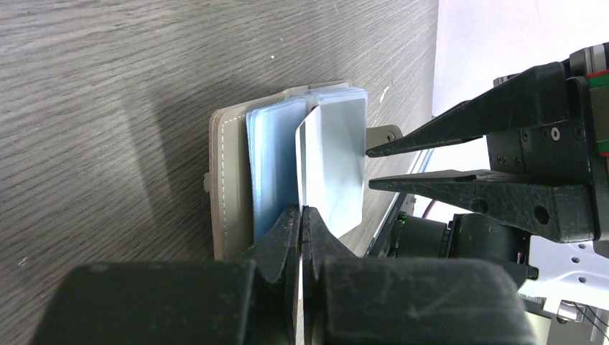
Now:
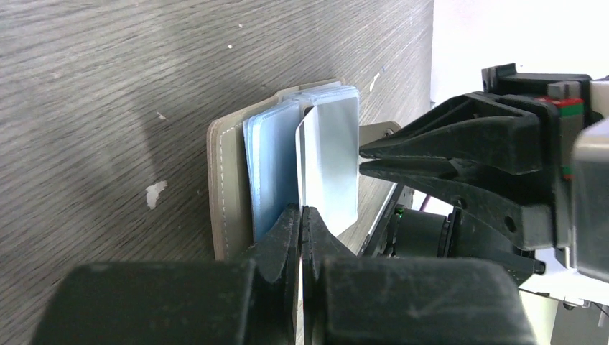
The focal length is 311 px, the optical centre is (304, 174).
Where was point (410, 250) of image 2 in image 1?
[412, 255]
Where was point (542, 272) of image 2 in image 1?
[535, 278]
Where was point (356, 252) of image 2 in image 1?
[360, 254]
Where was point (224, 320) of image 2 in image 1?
on the gripper
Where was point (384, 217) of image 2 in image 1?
[388, 222]
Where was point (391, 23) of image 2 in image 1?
[400, 41]
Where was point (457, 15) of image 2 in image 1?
[459, 35]
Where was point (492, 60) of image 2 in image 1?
[491, 78]
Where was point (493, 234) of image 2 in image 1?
[491, 241]
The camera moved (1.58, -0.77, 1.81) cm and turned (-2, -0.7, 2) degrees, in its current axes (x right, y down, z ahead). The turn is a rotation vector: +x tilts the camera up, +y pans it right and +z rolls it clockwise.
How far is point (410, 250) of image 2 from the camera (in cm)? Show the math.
Same point in image 1: (412, 255)
Lens distortion: small
Without the rotation = (412, 255) rotated by (2, 0.7, -2) degrees = (418, 240)
Disparity in y = 240 - 250 = -10 px
Pixels from centre = 240 - 174 = 66 px
Depth = (focal length · move down - pixels from centre · move ahead) / disparity = (311 · (-0.77) - 66 · 1.81) / (-10) = (-239.47 - 119.46) / (-10) = -358.93 / (-10) = 35.9 cm
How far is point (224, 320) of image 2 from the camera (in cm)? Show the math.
Same point in image 1: it moves with the camera, so can't triangulate
Depth by eye ≈ 3.0 cm
